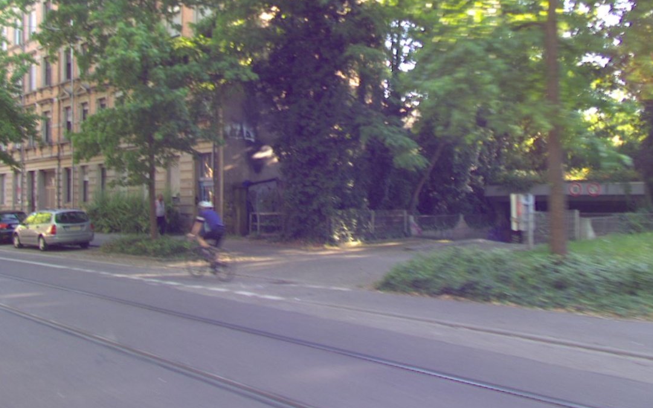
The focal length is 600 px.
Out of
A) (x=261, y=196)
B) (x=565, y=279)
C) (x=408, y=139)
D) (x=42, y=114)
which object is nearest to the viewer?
(x=565, y=279)

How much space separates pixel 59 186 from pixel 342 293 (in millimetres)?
29377

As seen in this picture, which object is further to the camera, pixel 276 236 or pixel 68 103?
pixel 68 103

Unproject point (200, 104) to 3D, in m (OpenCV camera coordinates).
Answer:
(-4.60, -3.53, 21.93)

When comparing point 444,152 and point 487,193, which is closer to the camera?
point 444,152

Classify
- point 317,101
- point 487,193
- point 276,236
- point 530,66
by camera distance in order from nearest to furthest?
point 530,66
point 317,101
point 276,236
point 487,193

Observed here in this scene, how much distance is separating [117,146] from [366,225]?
1220 cm

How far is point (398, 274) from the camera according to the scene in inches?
529

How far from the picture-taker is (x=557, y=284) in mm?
9445

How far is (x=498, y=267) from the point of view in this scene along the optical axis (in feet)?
34.7

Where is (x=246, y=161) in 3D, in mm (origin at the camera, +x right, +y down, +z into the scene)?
(-3565, -1842, 26548)

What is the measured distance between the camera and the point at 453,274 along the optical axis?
412 inches

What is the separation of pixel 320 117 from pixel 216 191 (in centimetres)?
741

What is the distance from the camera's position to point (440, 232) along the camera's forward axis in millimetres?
26887

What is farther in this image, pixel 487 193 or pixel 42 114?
pixel 42 114

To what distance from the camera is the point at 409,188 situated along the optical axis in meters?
25.5

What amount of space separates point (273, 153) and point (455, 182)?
898 centimetres

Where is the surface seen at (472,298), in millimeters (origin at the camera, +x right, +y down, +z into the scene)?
(2368, 1492, 9859)

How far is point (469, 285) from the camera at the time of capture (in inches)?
398

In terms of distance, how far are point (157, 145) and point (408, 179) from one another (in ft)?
37.6

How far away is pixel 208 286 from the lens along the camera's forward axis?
12.0 m

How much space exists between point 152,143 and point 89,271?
4.60 metres

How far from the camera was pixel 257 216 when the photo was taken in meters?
27.1
